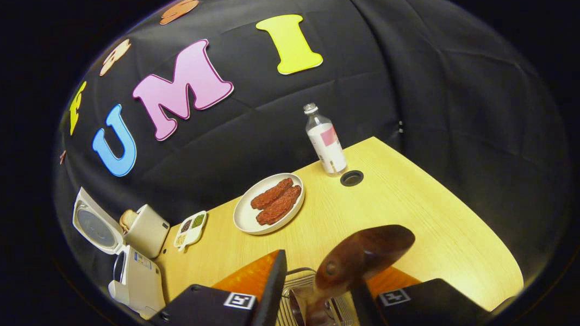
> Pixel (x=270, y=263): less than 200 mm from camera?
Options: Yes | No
Yes
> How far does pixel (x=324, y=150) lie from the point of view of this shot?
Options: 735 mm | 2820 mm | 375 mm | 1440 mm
375 mm
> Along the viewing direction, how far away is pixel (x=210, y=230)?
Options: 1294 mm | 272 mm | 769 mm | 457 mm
457 mm
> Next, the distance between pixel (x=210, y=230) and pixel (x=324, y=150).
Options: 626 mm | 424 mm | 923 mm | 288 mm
424 mm
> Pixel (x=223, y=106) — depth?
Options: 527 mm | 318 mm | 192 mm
527 mm
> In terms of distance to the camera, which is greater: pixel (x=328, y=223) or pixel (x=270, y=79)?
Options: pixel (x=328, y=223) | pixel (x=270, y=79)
pixel (x=270, y=79)
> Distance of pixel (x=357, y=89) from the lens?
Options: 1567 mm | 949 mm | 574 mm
574 mm
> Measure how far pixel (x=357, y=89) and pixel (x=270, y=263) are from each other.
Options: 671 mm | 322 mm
671 mm
